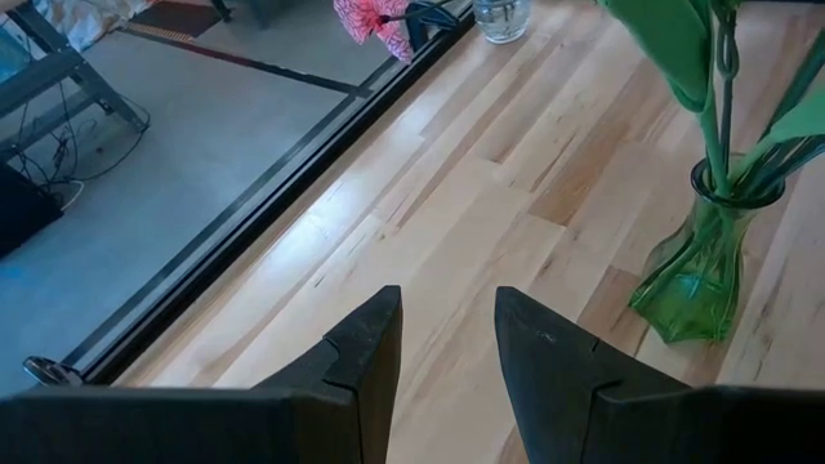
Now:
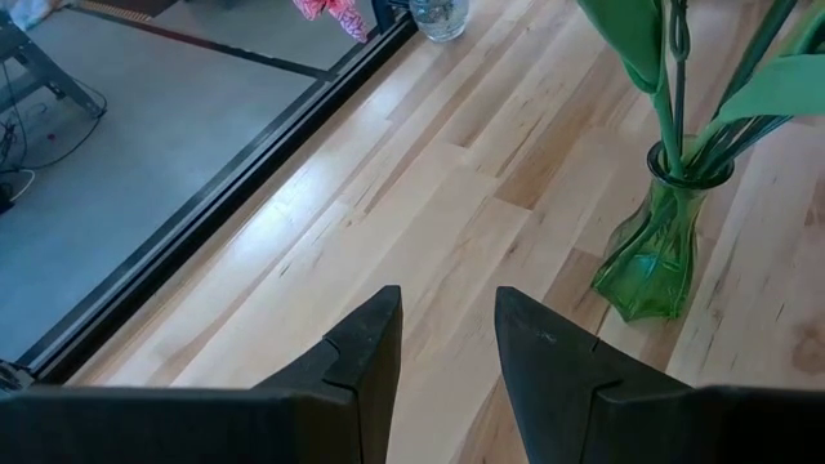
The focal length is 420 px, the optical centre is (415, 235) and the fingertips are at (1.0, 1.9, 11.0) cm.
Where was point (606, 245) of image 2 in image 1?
[645, 264]
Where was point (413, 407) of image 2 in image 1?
[444, 426]
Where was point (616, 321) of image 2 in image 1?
[656, 343]
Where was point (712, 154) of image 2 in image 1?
[761, 173]
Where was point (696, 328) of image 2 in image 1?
[743, 352]
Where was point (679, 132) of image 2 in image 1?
[726, 150]
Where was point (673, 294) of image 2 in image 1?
[717, 316]
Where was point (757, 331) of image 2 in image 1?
[811, 359]
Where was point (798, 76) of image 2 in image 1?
out of view
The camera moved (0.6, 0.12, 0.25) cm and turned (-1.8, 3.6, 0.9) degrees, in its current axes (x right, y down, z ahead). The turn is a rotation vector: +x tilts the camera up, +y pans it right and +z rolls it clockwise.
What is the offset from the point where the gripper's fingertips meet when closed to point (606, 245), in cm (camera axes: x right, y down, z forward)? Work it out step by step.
Match in image 1: (645, 264)
Lens distortion: small
With the camera's turn undone = (645, 264) rotated by (1.8, -3.6, -0.9) degrees = (612, 247)
Shift in x = 612 − 606 = 6 px, too small to triangulate
Depth ≈ 32.6 cm
Right of the camera ≈ 15.0 cm
Down from the camera ≈ 0.8 cm
From the fingertips = (right, down, depth) − fingertips = (15.0, 0.8, 32.6) − (1.0, 1.9, 11.0) = (14.0, -1.1, 21.6) cm
Between the fingers? no
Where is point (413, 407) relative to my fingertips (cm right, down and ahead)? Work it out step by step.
Match in image 1: (444, 426)
Lens distortion: small
With the camera's turn undone = (444, 426) rotated by (1.8, -3.6, -0.9) degrees = (420, 410)
Shift in x = 420 − 413 = 7 px, too small to triangulate
Depth ≈ 29.0 cm
Right of the camera = (x − centre x) × depth / focal length = (413 − 415) × 29.0 / 420 = -0.1 cm
Down from the camera = (y − centre y) × depth / focal length = (407 − 235) × 29.0 / 420 = 11.9 cm
From the fingertips = (right, down, depth) − fingertips = (-0.1, 11.9, 29.0) − (1.0, 1.9, 11.0) = (-1.1, 10.0, 18.0) cm
Between the fingers? no
